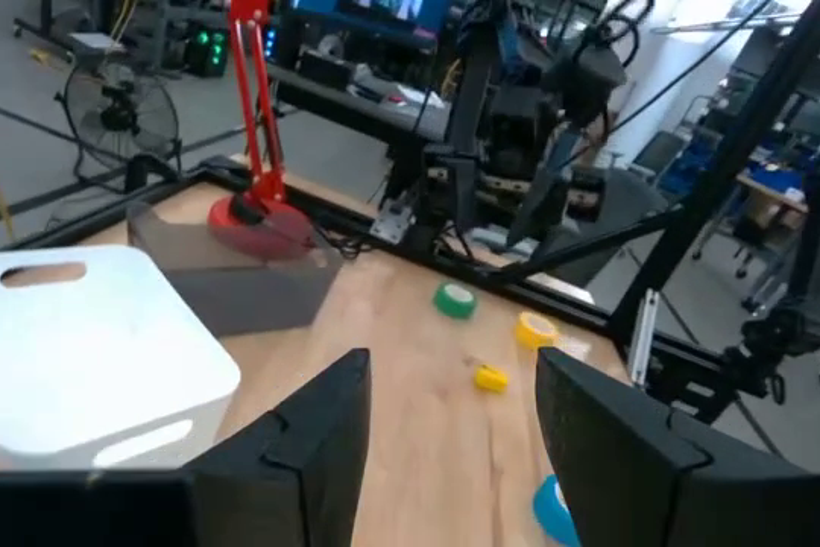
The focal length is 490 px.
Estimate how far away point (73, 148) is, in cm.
270.4
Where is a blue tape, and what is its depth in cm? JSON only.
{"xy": [555, 518], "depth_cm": 42.1}
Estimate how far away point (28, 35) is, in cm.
391.4
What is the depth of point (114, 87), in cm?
232.5
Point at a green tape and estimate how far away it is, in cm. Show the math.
Pixel: (456, 303)
Edges: (435, 292), (473, 311)
Size in pixels = √((473 - 435)² + (311 - 292)²) = 42 px
Actual size ≈ 6.0 cm
Depth = focal length · actual size / size in pixels = 490 · 6.0 / 42 = 70.0 cm
